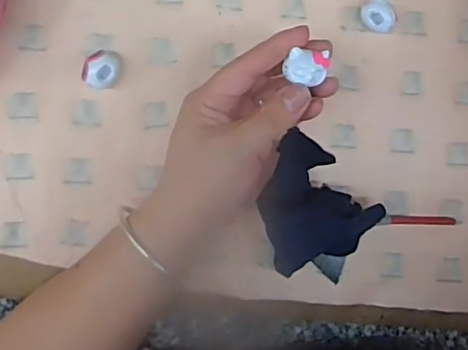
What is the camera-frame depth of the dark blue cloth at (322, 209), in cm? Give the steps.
Opposite edges: (283, 136), (374, 227)
Real size across the view ≈ 8.8 cm
Apparent size = √((374 − 283)² + (227 − 136)²) = 129 px
Focal length ≈ 560 px
Depth = focal length × real size ÷ apparent size = 560 × 8.8 ÷ 129 = 38.2 cm
